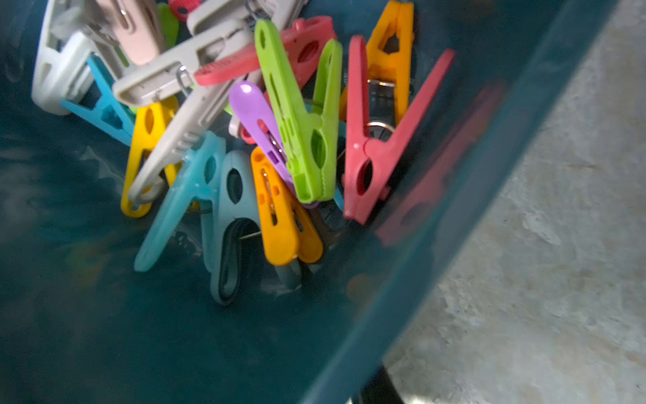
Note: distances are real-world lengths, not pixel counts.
Pixel (x=528, y=175) and pixel (x=153, y=250): distance?
Answer:
~14.9 centimeters
what's the real distance pixel (x=232, y=284) to pixel (x=248, y=142)
Answer:
~5.6 centimeters
In this picture, how far from the camera is pixel (x=248, y=142)?
Answer:
~9.7 centimeters
What's the camera depth reading for pixel (x=528, y=175)?
Answer:
~8.9 centimeters
is pixel (x=201, y=200) nearer to camera compared to pixel (x=134, y=297)
Answer:
no
Depth reading at pixel (x=153, y=250)?
Answer:
~8.8 centimeters
From where this photo was taken, how far away is pixel (x=555, y=165)?
Answer:
~8.8 centimeters
